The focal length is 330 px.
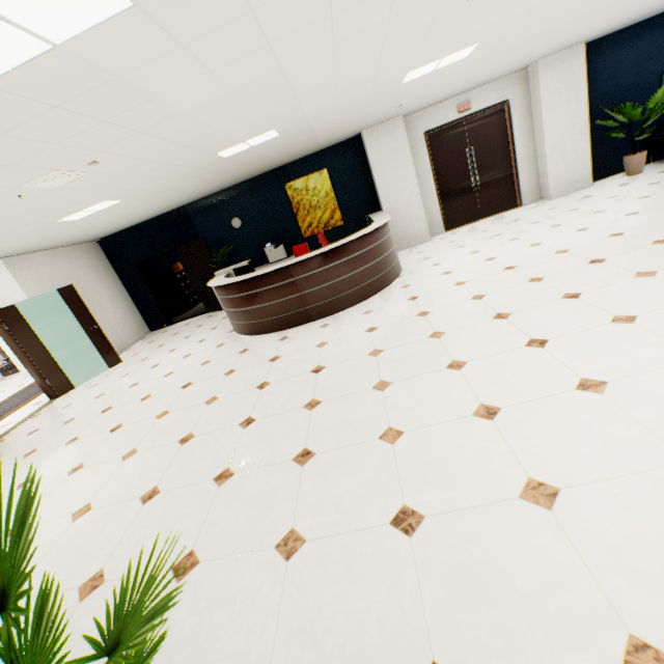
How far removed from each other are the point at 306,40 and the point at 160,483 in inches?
160

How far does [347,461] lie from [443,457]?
2.37ft

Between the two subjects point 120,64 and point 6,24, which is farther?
point 120,64

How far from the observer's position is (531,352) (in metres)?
3.01

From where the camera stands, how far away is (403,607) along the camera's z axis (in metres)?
1.58

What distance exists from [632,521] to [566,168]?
9.15 meters

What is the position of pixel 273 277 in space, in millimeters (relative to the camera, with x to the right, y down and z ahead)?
(-1004, -932, 5684)

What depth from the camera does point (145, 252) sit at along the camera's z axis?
962cm

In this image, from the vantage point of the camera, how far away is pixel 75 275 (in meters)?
8.48

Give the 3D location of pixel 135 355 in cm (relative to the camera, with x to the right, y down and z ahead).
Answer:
(-495, 59, 835)

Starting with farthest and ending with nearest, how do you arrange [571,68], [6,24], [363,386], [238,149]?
[571,68] > [238,149] > [363,386] > [6,24]

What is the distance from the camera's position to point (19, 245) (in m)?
6.32

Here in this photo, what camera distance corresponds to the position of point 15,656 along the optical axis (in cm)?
92

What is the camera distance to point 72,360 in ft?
25.3

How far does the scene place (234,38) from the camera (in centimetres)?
229

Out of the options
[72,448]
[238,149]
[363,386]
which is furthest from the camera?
[238,149]

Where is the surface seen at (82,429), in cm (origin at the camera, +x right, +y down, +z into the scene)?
(-379, 147, 504)

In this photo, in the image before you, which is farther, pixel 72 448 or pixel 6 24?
pixel 72 448

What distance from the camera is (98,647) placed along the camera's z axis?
2.72 ft

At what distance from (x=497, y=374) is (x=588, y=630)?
1.84 metres

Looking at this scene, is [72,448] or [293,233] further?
[293,233]

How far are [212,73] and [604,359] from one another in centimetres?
384

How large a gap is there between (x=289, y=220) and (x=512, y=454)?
27.3ft
